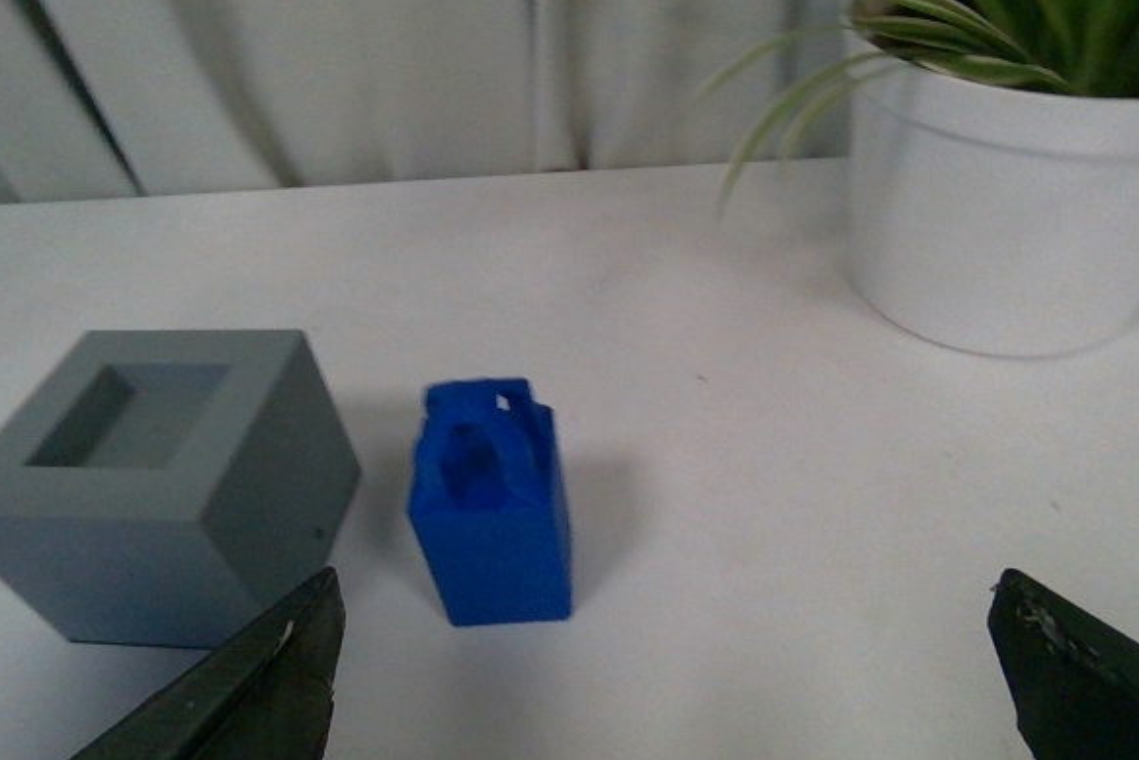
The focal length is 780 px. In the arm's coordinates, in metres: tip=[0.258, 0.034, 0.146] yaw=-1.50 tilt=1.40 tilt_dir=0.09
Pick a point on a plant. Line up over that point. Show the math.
Plant: pixel (1065, 14)
Where the gripper would land: below the picture
Error right in the picture ~ 0.184 m
Error up in the picture ~ 0.280 m
Picture right, in the arm's axes = (cos(yaw), sin(yaw)) = (cos(-1.50), sin(-1.50)) = (0.071, -0.997)
Picture up, in the arm's axes = (-sin(yaw), cos(yaw)) = (0.997, 0.071)
Move = error right * picture right + error up * picture up = 0.184 * (0.071, -0.997) + 0.280 * (0.997, 0.071) = (0.292, -0.164) m
New position = tip + move = (0.258, 0.034) + (0.292, -0.164) = (0.550, -0.130) m
Distance to move = sqrt(0.292**2 + (-0.164)**2) = 0.335 m
Lined up to begin with (within 0.02 m)? 0.335 >= 0.02, so no
